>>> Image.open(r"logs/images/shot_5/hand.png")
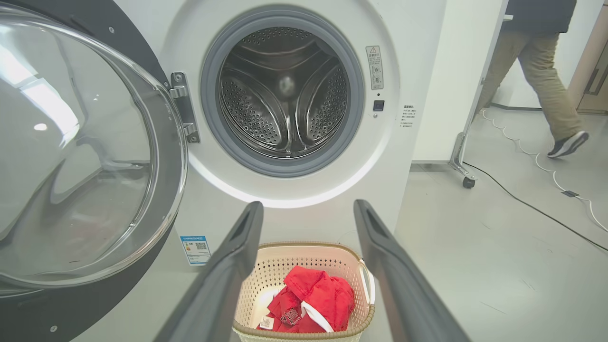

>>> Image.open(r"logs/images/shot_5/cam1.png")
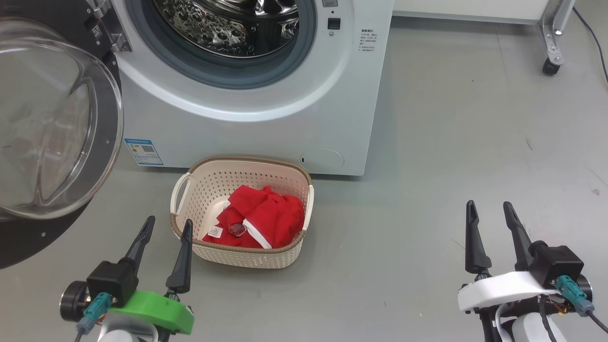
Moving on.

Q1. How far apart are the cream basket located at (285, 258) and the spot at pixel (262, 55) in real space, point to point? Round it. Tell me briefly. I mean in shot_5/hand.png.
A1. Looks like 45 cm.

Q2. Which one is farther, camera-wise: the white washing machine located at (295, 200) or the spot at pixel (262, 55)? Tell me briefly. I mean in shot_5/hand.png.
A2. The white washing machine located at (295, 200) is deeper.

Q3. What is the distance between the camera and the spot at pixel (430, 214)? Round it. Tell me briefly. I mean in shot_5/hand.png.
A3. Depth: 101 cm.

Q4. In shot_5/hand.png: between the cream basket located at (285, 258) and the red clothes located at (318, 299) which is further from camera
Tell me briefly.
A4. The farther one is the cream basket.

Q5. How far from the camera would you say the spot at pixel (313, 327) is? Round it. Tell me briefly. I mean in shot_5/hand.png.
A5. Around 42 cm.

